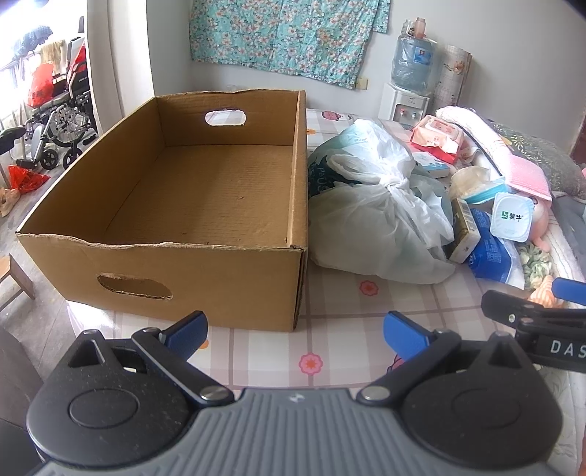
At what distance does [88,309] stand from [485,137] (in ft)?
2.812

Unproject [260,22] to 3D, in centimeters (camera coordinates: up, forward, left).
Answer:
(159.6, 140.3, 23.7)

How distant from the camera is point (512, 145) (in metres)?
0.516

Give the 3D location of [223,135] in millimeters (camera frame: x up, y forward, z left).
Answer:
(227, 479, 135)

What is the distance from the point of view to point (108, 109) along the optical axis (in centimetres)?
121.0

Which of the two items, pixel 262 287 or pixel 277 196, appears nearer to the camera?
pixel 262 287

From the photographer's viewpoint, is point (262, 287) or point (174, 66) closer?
point (262, 287)

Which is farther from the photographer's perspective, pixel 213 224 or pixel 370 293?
pixel 213 224

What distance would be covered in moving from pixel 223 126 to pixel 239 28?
1646mm

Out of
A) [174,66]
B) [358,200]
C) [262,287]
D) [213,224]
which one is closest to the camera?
[262,287]

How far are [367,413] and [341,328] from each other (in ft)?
0.722

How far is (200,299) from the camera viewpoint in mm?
218

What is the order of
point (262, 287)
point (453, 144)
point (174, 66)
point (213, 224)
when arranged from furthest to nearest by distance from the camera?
point (174, 66)
point (453, 144)
point (213, 224)
point (262, 287)

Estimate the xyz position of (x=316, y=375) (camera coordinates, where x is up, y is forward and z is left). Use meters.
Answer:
(-0.109, 0.237, -0.019)

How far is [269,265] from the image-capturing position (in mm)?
181

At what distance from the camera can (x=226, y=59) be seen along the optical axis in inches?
62.14

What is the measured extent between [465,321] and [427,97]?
189.2 cm

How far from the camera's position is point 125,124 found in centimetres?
33.7

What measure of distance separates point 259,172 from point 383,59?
73.39 inches

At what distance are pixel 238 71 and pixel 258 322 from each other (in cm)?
202.9

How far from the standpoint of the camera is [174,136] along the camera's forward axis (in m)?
0.474

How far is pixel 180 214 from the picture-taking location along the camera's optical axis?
1.191 feet

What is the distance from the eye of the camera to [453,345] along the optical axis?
8.2 centimetres
